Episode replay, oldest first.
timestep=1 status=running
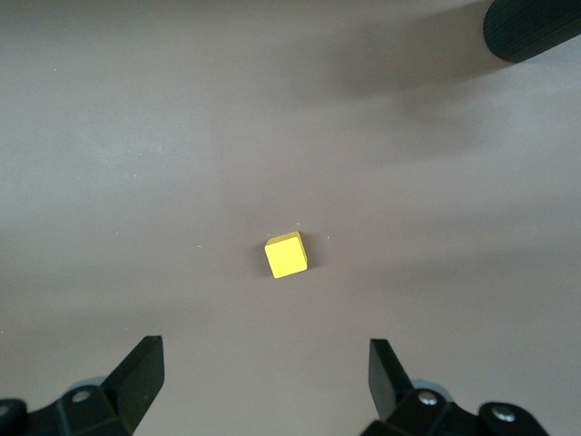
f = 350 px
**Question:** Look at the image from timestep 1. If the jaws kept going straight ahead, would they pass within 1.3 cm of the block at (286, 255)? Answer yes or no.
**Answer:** no

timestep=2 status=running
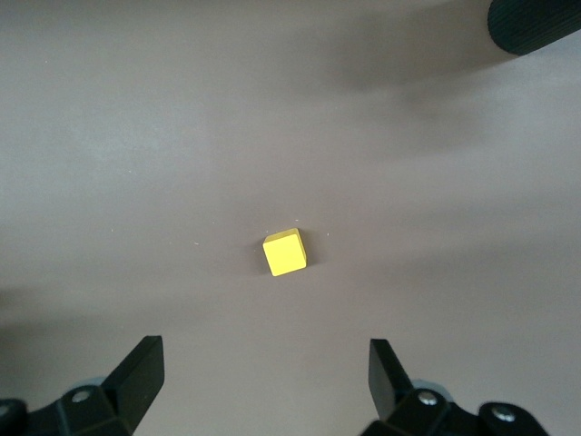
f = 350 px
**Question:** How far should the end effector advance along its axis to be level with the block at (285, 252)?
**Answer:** 31.6 cm

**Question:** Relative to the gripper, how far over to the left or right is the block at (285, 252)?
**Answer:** 0.4 cm to the right

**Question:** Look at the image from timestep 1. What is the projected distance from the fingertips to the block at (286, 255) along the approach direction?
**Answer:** 32.5 cm

